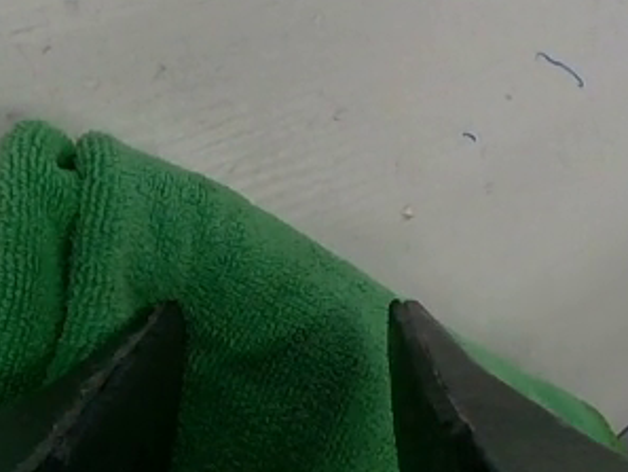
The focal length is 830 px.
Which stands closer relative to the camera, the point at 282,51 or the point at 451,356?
the point at 451,356

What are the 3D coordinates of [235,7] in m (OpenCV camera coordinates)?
(-0.018, -0.054, 0.191)

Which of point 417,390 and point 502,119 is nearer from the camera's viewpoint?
point 417,390

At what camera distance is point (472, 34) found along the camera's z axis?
0.233 m

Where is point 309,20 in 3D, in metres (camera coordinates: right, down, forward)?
(-0.001, -0.054, 0.203)

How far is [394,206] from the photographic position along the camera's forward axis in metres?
0.226

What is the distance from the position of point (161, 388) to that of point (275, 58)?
0.099 metres

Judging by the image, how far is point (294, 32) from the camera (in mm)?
201

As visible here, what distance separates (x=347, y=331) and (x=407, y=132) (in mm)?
80

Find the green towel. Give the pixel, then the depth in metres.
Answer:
(275,405), 0.158 metres

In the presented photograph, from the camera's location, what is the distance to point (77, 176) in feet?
0.473

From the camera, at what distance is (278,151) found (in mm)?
203

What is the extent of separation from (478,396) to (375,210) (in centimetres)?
12.5

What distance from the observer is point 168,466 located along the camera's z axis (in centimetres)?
13.5

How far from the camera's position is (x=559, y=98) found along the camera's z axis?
0.844ft

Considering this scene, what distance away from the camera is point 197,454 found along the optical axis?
0.156m

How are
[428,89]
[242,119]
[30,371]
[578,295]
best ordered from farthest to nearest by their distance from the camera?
1. [578,295]
2. [428,89]
3. [242,119]
4. [30,371]

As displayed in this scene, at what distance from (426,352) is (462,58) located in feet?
0.447
